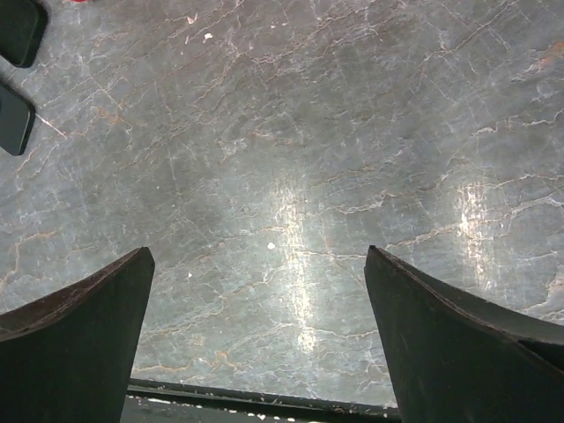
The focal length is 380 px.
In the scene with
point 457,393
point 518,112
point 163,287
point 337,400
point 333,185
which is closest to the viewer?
point 457,393

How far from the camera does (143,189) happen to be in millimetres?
397

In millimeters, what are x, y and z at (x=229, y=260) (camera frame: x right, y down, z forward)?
(-52, 48, 373)

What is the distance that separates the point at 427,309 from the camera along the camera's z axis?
0.096 m

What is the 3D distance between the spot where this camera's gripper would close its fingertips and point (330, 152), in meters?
0.196

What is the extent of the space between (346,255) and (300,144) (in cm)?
10.4

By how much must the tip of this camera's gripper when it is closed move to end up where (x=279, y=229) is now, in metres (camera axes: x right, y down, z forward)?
(0.007, -0.001, 0.201)

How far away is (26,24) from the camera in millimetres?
413

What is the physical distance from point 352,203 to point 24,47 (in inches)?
16.18

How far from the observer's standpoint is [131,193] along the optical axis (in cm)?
40.4

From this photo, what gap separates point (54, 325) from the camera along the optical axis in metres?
0.077

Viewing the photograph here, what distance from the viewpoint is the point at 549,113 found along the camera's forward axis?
0.889 feet

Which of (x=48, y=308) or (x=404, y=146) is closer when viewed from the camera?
(x=48, y=308)

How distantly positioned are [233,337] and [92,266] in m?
0.194

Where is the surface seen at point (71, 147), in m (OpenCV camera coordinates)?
(-0.243, -0.074, 0.425)

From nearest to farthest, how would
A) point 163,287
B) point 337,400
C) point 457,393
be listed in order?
point 457,393 < point 337,400 < point 163,287

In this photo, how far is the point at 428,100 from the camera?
11.63 inches

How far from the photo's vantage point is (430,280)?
11.0 cm

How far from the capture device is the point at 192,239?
384 millimetres

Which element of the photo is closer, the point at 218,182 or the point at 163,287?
the point at 218,182

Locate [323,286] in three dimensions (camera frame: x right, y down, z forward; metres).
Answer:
(0.037, 0.068, 0.343)

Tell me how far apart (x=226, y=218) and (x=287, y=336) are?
0.127 m

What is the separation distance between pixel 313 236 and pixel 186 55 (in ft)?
0.692

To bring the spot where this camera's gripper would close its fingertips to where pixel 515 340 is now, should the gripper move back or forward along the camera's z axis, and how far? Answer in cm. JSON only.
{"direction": "back", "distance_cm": 8.4}

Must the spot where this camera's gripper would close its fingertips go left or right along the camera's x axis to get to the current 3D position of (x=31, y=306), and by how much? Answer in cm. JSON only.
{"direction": "left", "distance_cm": 5.1}

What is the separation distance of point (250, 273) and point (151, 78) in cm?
21.9
